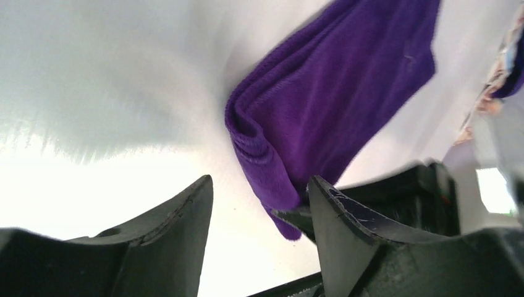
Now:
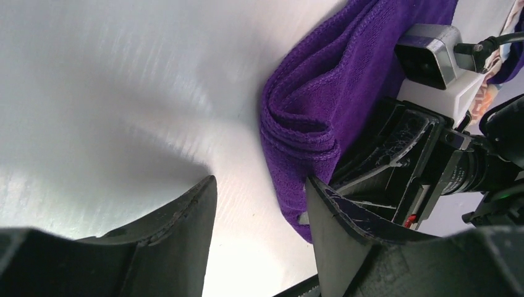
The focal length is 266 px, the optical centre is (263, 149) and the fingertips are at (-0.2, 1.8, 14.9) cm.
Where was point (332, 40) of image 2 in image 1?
[301, 47]
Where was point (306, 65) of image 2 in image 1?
[277, 70]
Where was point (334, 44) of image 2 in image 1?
[303, 50]
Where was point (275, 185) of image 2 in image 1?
[250, 184]
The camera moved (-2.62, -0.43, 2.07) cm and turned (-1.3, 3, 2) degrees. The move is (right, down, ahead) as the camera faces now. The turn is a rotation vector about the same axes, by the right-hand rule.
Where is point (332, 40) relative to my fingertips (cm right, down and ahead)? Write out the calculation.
Same point in image 1: (301, 47)
Lens distortion: small
With the camera's turn undone = (301, 47) rotated by (1.3, -3, -2) degrees = (283, 40)
Shift in x = 283 - 332 = -49 px
Pixels from centre = 283 - 263 = 20 px
Depth = (focal length * move right - pixels from centre * move ahead) / shift = (266 * (-2.62) - 20 * 2.07) / (-49) = (-696.92 - 41.4) / (-49) = -738.32 / (-49) = 15.1 cm
Right of the camera = (x - centre x) * depth / focal length = (332 - 263) * 15.1 / 266 = 3.9 cm
Down from the camera = (y - centre y) * depth / focal length = (40 - 149) * 15.1 / 266 = -6.2 cm
From the fingertips = (right, down, depth) - fingertips = (3.9, -6.2, 15.1) - (-0.2, 1.8, 14.9) = (4.1, -8.0, 0.2) cm
Between the fingers? no
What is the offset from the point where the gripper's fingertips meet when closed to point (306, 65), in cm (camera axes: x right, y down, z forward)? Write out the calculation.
Same point in image 1: (277, 70)
Lens distortion: small
With the camera's turn undone = (277, 70) rotated by (1.3, -3, -2) degrees = (260, 63)
Shift in x = 260 - 306 = -46 px
Pixels from centre = 260 - 263 = -3 px
Depth = (focal length * move right - pixels from centre * move ahead) / shift = (266 * (-2.62) - (-3) * 2.07) / (-46) = (-696.92 - (-6.21)) / (-46) = -690.71 / (-46) = 15.0 cm
Right of the camera = (x - centre x) * depth / focal length = (306 - 263) * 15.0 / 266 = 2.4 cm
Down from the camera = (y - centre y) * depth / focal length = (65 - 149) * 15.0 / 266 = -4.7 cm
From the fingertips = (right, down, depth) - fingertips = (2.4, -4.7, 15.0) - (-0.2, 1.8, 14.9) = (2.6, -6.5, 0.1) cm
Between the fingers? no
